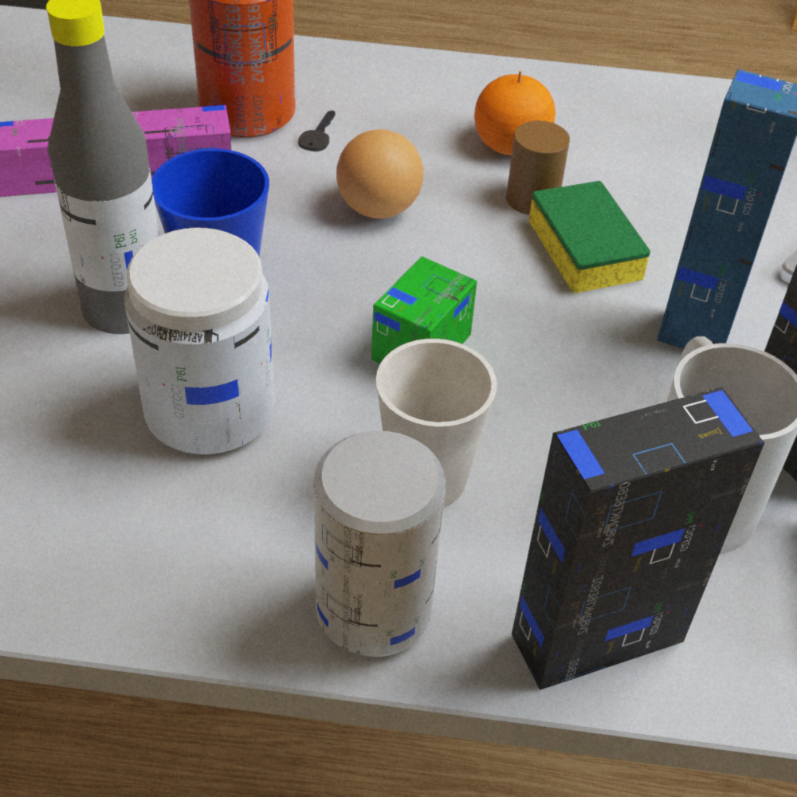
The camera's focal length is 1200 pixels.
the box seen at (x=423, y=308) distance from viewpoint: 0.783 m.
far object the spot at pixel (x=199, y=449) vs the cylinder seen at (x=535, y=162): The cylinder seen at (x=535, y=162).
range to the jar seen at (x=201, y=339): 0.681 m.
direct distance the bottle seen at (x=97, y=166)–the spot at pixel (x=206, y=259): 0.096 m.
depth of the spot at pixel (x=735, y=311): 0.801 m.
Euclidean the box seen at (x=423, y=308)–the spot at pixel (x=139, y=425): 0.199 m.
